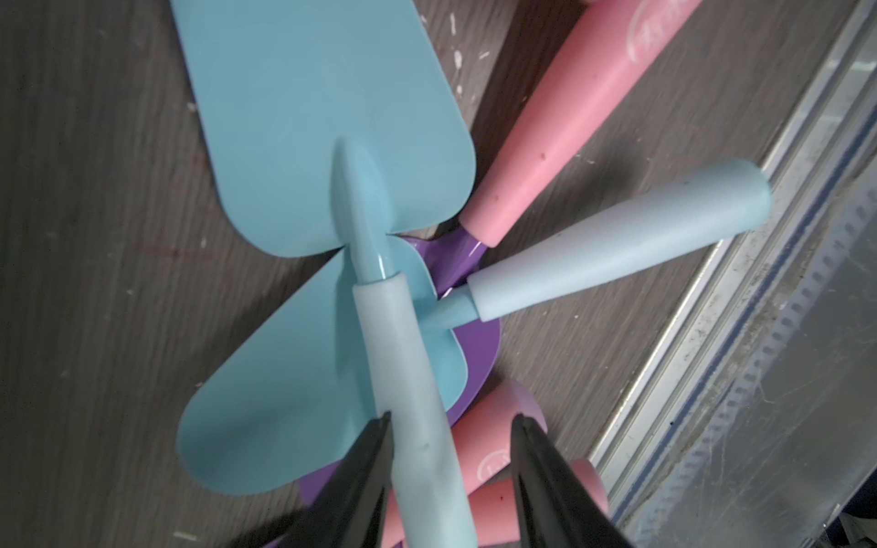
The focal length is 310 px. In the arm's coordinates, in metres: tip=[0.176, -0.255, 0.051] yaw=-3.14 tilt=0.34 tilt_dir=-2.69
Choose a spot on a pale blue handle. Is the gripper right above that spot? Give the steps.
Pale blue handle: at (416, 403)
Spot straight below the gripper: (446, 436)
Offset right in the picture ≈ -0.009 m
Offset up in the picture ≈ 0.015 m
Picture right, in the arm's axes = (cos(yaw), sin(yaw)) = (cos(-3.14), sin(-3.14)) = (-1.000, -0.002)
Picture up, in the arm's axes = (-sin(yaw), cos(yaw)) = (0.002, -1.000)
Move = offset right × picture right + offset up × picture up = -0.009 × (-1.000, -0.002) + 0.015 × (0.002, -1.000) = (0.009, -0.015) m
New position = tip + move = (0.176, -0.255) + (0.009, -0.015) = (0.185, -0.270) m
Length of the move = √(0.009² + (-0.015)²) = 0.017 m
Lined up (within 0.02 m)? 0.017 < 0.02, so yes
